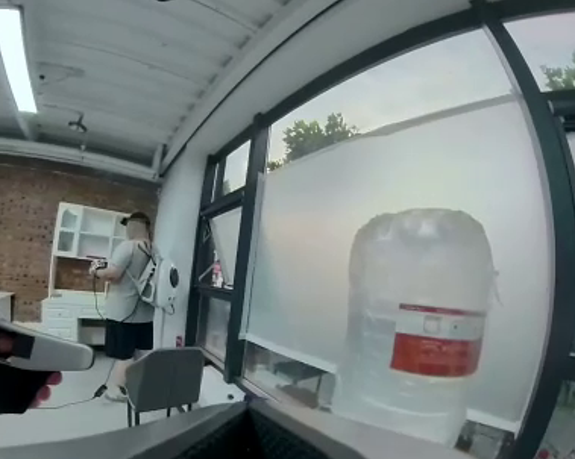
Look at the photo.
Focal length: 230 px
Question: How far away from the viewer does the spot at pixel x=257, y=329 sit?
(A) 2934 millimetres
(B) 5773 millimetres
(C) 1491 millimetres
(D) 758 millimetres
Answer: (C) 1491 millimetres

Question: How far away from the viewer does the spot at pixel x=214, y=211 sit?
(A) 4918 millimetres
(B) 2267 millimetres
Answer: (B) 2267 millimetres

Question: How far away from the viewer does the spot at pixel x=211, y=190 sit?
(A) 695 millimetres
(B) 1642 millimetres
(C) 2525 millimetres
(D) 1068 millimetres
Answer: (C) 2525 millimetres

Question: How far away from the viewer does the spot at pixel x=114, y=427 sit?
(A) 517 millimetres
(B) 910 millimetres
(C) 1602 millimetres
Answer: (B) 910 millimetres

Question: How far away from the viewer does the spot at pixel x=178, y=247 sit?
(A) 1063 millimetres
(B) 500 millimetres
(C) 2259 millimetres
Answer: (C) 2259 millimetres

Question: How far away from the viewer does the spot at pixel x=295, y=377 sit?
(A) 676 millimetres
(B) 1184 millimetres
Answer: (B) 1184 millimetres

